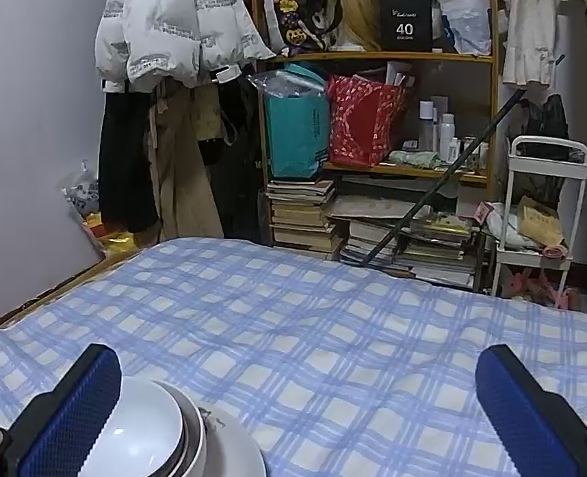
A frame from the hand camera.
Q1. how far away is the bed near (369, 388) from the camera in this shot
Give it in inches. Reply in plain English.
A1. The z-distance from the camera to the bed near (369, 388) is 16.1 inches.

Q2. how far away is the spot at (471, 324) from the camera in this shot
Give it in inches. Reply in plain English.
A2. The z-distance from the camera to the spot at (471, 324) is 19.2 inches.

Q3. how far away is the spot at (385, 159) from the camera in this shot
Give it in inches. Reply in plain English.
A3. The z-distance from the camera to the spot at (385, 159) is 46.7 inches.

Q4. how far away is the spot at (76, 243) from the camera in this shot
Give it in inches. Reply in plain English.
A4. The z-distance from the camera to the spot at (76, 243) is 53.8 inches.

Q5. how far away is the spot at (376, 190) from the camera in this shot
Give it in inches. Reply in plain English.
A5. The z-distance from the camera to the spot at (376, 190) is 49.6 inches.

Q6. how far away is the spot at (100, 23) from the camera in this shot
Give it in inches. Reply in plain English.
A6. The z-distance from the camera to the spot at (100, 23) is 37.8 inches.

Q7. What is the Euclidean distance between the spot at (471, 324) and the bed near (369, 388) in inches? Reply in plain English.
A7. A string stretched from the spot at (471, 324) to the bed near (369, 388) would measure 6.7 inches.

